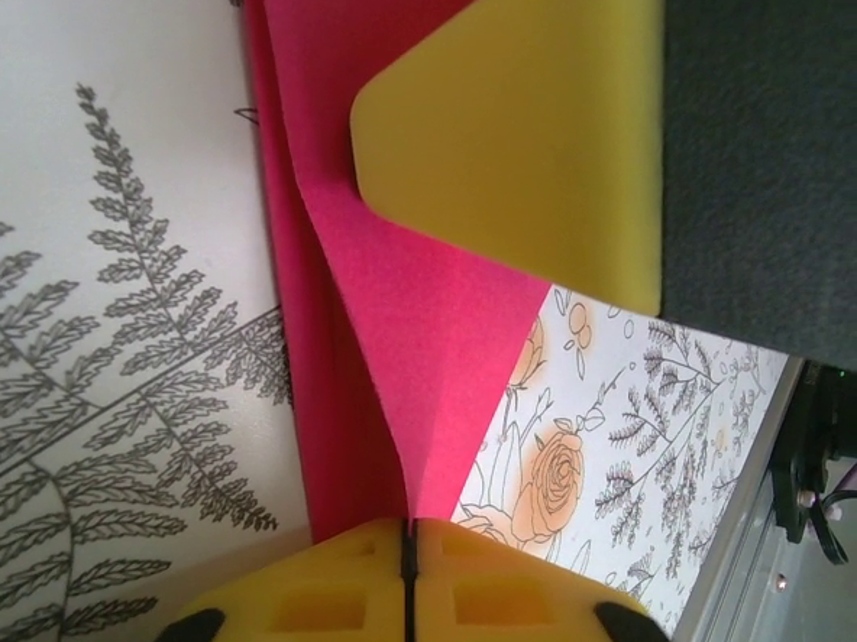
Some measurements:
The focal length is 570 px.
Question: I'd like the distance from the camera to the paper near <423, 323>. Measure in mm.
Answer: 93 mm.

